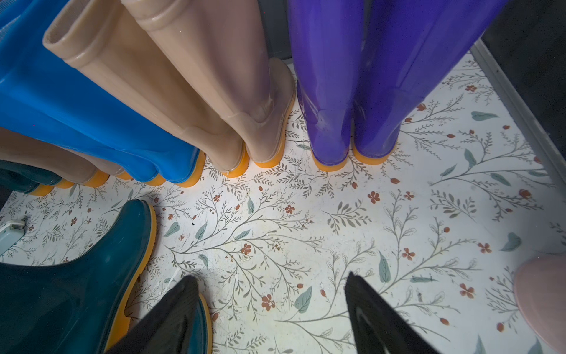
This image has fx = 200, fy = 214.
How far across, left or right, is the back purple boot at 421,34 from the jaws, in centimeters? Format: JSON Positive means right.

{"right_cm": 10.1}

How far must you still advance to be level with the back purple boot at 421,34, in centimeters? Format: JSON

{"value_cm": 10.0}

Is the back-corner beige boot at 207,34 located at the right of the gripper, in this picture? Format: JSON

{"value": false}

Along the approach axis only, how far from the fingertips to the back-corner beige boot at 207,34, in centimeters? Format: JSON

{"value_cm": 12.9}

